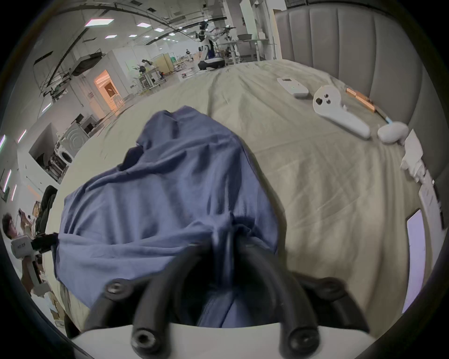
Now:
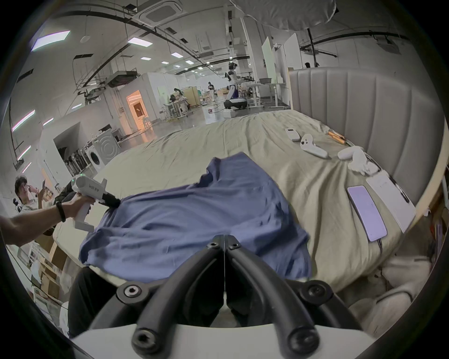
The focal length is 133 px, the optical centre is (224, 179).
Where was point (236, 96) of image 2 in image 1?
[212, 56]
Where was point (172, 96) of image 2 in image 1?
[142, 67]
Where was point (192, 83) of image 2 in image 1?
[165, 50]
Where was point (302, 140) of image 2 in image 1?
[317, 97]
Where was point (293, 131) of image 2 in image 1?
[292, 81]
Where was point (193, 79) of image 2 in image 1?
[165, 47]
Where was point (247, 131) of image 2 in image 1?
[212, 88]
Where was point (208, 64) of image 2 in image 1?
[180, 29]
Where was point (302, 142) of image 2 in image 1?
[317, 100]
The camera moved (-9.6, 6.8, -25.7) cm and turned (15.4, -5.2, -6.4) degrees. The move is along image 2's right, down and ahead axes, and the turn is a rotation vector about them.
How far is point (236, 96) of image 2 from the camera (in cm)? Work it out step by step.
Same point in image 1: (212, 56)
Lens distortion: too large to triangulate
Depth ≈ 366.5 cm
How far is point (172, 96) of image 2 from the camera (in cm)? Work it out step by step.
Same point in image 1: (142, 67)
Lens distortion: too large to triangulate
Depth ≈ 515.9 cm
